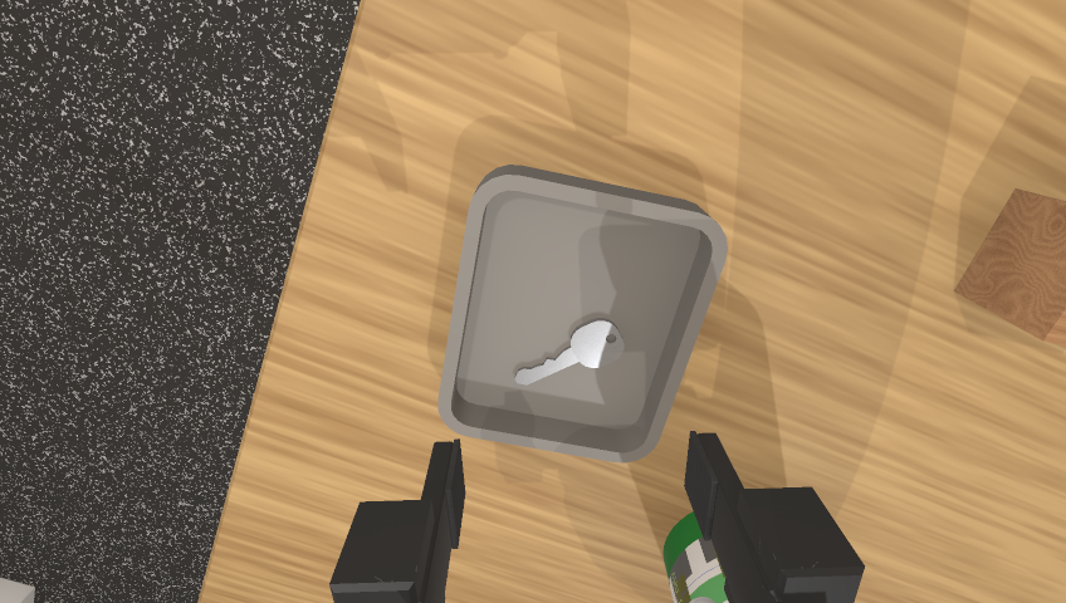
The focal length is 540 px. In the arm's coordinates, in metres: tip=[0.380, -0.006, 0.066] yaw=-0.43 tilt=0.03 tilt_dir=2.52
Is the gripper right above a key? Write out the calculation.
Key: at (580, 349)
Where the gripper would land: (564, 338)
Offset right in the picture ≈ 0.006 m
Offset up in the picture ≈ -0.004 m
Picture right, in the arm's axes = (cos(yaw), sin(yaw)) = (cos(-0.43), sin(-0.43)) = (0.909, -0.417)
Picture up, in the arm's axes = (-sin(yaw), cos(yaw)) = (0.417, 0.909)
Move = offset right · picture right + offset up · picture up = 0.006 · (0.909, -0.417) + (-0.004) · (0.417, 0.909) = (0.004, -0.006) m
Target = tip + move = (0.380, -0.006) + (0.004, -0.006) = (0.384, -0.012) m
Length of the move = √(0.004² + (-0.006)²) = 0.007 m
Lined up (within 0.02 m)? 0.007 < 0.02, so yes
